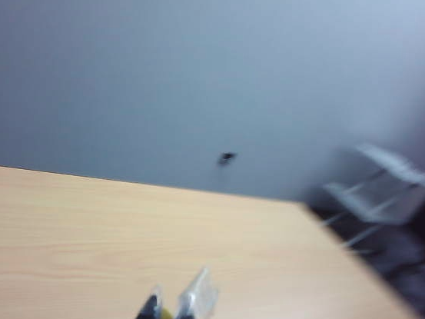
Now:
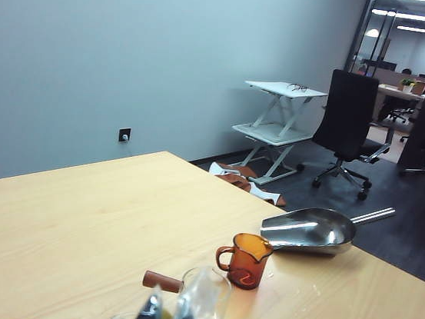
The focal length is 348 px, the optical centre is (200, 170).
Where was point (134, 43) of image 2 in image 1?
[268, 81]
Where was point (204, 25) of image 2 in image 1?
[337, 83]
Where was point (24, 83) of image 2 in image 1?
[164, 88]
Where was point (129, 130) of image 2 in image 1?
[232, 156]
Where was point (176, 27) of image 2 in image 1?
[310, 77]
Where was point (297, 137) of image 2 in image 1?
[389, 220]
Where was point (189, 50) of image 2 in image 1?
[313, 101]
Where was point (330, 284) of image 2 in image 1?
out of view
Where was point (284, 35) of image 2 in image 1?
[409, 115]
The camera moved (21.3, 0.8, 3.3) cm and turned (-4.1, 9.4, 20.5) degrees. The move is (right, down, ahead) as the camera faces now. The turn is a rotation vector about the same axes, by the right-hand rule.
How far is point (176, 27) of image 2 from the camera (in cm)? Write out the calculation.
Match in image 1: (310, 77)
Lens distortion: small
With the camera's turn undone = (310, 77) rotated by (4.1, -9.4, -20.5) degrees = (210, 31)
Shift in x = 210 - 176 = 34 px
Pixels from centre = 210 - 200 = 10 px
Depth = (focal length * move right - pixels from centre * move ahead) / shift = (348 * 21.3 - 10 * 3.3) / 34 = (7412.4 - 33) / 34 = 7379.4 / 34 = 217.0 cm
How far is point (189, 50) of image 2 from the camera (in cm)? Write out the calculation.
Match in image 1: (313, 101)
Lens distortion: small
With the camera's turn undone = (313, 101) rotated by (4.1, -9.4, -20.5) degrees = (220, 53)
Shift in x = 220 - 189 = 31 px
Pixels from centre = 220 - 200 = 20 px
Depth = (focal length * move right - pixels from centre * move ahead) / shift = (348 * 21.3 - 20 * 3.3) / 31 = (7412.4 - 66) / 31 = 7346.4 / 31 = 237.0 cm
